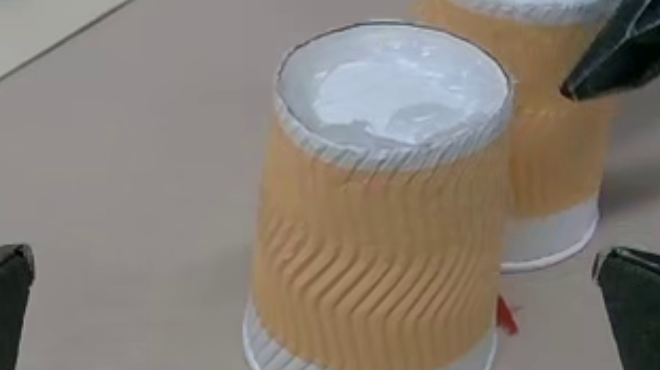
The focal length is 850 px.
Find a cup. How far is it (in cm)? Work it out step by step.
Position in the image: (367, 326)
Endpoints: (259, 218), (501, 236)
Size in pixels = √((501 - 259)² + (236 - 218)²) = 243 px
Actual size ≈ 5.7 cm
Depth = focal length × actual size / size in pixels = 850 × 5.7 / 243 = 19.9 cm
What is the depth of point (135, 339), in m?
0.246
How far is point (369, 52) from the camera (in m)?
0.195
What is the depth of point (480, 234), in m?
0.193
